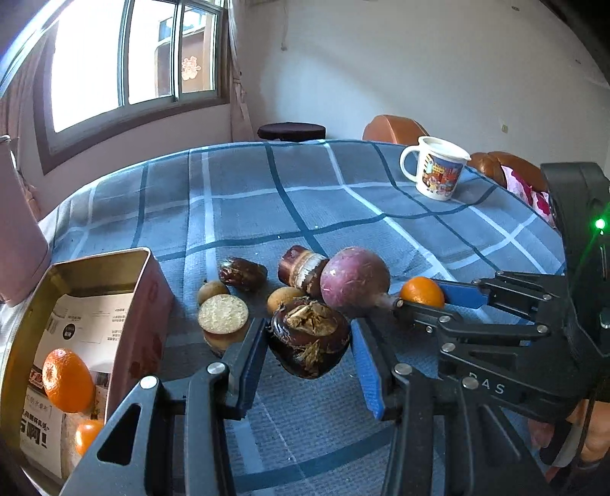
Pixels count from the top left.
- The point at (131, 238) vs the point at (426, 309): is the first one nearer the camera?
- nope
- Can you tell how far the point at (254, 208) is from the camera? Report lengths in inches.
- 11.3 inches
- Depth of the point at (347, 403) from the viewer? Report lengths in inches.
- 4.8 inches
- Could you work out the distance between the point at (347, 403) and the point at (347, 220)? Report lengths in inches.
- 8.2 inches
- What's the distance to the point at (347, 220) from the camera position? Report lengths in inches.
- 11.0 inches
